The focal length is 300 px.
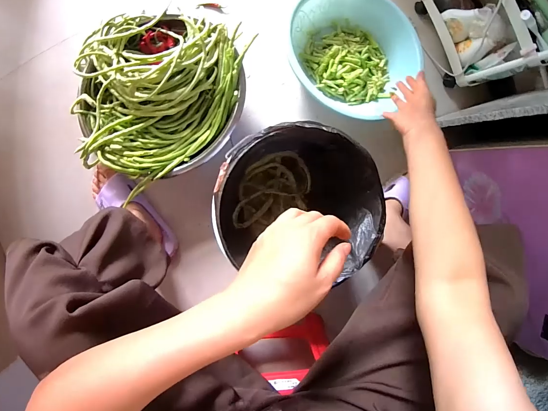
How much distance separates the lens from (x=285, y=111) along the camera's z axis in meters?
0.697

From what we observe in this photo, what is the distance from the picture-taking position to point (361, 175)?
0.473 m

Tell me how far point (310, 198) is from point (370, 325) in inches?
12.20

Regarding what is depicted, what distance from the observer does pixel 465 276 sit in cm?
25.8

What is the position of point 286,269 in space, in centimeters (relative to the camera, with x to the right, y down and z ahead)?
(1.0, 4.8, 22.1)

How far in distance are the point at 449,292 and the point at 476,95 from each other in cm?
94.8

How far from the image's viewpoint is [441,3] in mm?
618

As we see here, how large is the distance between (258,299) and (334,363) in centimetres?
33.4

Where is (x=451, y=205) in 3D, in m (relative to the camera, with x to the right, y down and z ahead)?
(0.206, 0.003, 0.304)

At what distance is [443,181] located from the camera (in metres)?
0.324

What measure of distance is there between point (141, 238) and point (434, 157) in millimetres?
441

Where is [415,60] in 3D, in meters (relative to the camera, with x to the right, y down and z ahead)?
(0.356, -0.356, 0.618)

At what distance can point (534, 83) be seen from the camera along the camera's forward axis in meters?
0.597

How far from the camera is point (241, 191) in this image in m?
0.634

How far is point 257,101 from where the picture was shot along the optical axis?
67.2cm

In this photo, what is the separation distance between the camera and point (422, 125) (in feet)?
1.207

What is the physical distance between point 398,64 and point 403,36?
78mm
